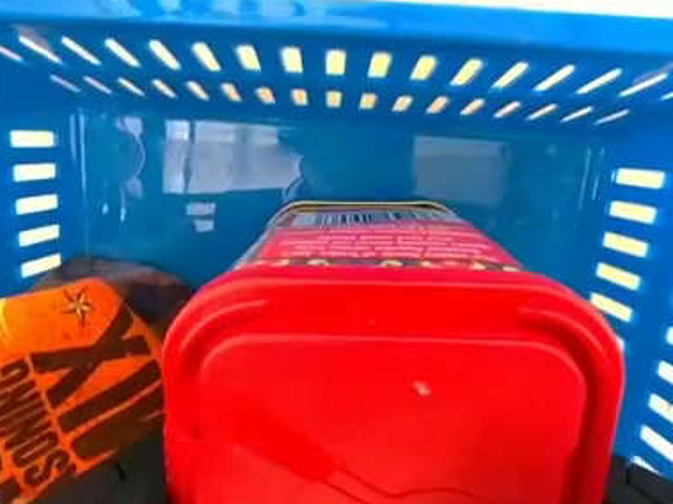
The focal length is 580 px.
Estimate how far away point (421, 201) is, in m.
0.14
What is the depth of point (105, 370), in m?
0.10
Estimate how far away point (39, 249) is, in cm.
13.0
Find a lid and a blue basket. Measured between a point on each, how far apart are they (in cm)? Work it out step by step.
Lid: at (393, 396), depth: about 5.9 cm
Blue basket: at (54, 123), depth: about 12.9 cm
Offset in the image plane: about 8.2 cm
Depth offset = 12.9 - 5.9 = 7.0 cm
Distance = sqrt(offset in the image plane^2 + depth offset^2) = sqrt(8.2^2 + 7.0^2) = 10.8 cm
